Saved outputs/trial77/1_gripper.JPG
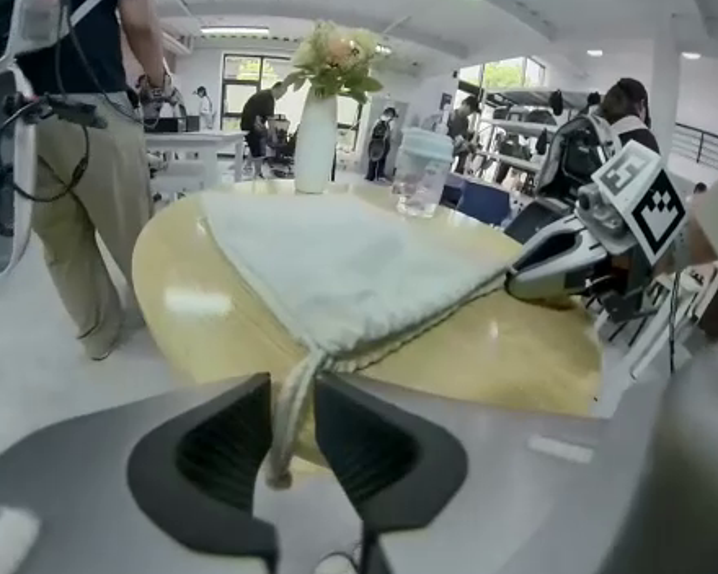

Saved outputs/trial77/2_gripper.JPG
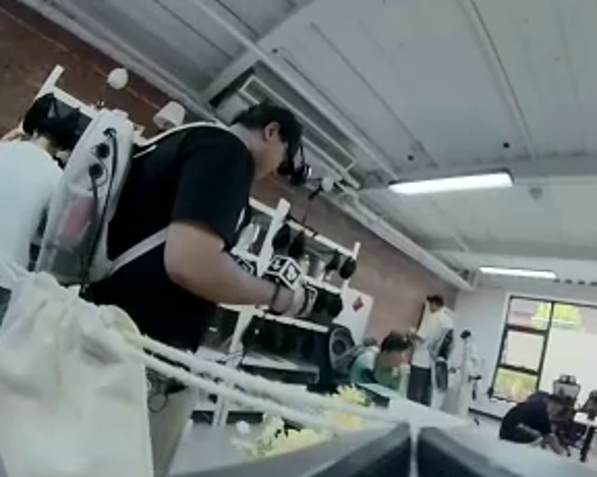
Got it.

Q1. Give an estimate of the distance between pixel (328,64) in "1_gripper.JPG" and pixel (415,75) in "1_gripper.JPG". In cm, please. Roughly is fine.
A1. That's roughly 616 cm.

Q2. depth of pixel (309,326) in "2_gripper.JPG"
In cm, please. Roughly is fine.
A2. 316 cm from the camera.

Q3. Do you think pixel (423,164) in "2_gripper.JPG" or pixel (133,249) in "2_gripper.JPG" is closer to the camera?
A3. The nearer one is pixel (133,249) in "2_gripper.JPG".

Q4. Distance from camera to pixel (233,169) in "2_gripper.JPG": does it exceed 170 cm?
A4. nope

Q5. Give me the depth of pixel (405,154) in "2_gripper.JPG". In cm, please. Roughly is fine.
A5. Depth: 309 cm.

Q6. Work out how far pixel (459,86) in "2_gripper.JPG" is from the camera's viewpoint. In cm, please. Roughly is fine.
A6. The depth is 196 cm.

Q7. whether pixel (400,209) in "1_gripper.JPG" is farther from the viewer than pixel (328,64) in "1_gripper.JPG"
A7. yep

